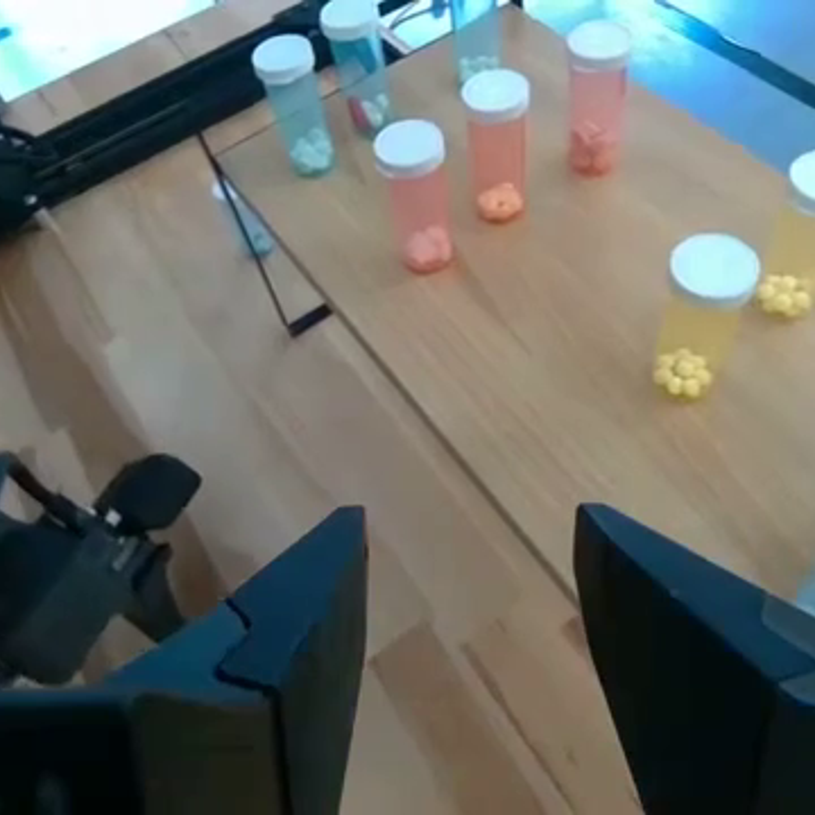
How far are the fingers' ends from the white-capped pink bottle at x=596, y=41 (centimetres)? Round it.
The fingertips are 25 centimetres from the white-capped pink bottle at x=596, y=41.
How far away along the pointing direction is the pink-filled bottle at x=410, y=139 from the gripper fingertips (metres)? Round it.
Approximately 0.20 metres.
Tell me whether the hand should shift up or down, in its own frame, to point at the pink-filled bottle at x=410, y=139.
In the gripper frame, pointing straight at the pink-filled bottle at x=410, y=139 requires the gripper to move up.
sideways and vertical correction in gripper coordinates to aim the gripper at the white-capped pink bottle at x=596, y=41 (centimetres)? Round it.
To center the white-capped pink bottle at x=596, y=41 on the tool axis, the gripper moves 6 centimetres to the right and 9 centimetres up.
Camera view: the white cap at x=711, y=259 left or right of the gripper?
Right, that's it.
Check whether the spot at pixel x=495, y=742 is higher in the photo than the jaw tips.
No.
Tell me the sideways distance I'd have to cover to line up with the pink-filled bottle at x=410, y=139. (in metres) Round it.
0.01 metres to the left, approximately.
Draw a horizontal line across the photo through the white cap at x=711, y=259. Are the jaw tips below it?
Yes.
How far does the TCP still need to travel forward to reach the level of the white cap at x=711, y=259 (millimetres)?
Roughly 132 millimetres ahead of the tips.
